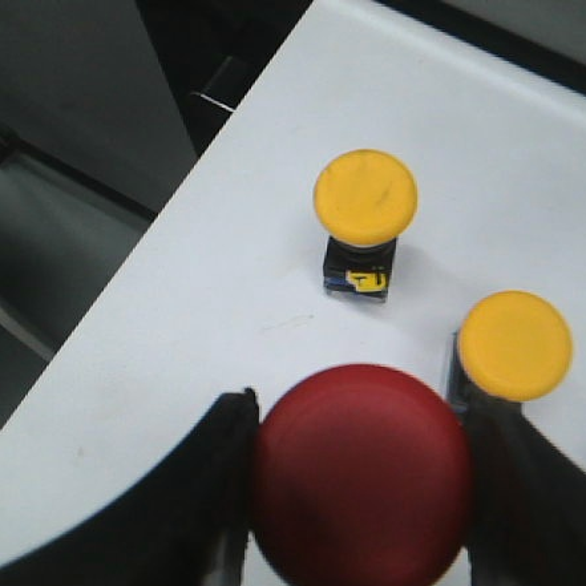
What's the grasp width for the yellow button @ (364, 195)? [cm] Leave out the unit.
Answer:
4
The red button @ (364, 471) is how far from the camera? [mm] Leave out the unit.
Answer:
109
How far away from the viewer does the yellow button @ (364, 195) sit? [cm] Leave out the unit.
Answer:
24
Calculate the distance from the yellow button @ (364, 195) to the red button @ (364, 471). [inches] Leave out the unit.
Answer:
6
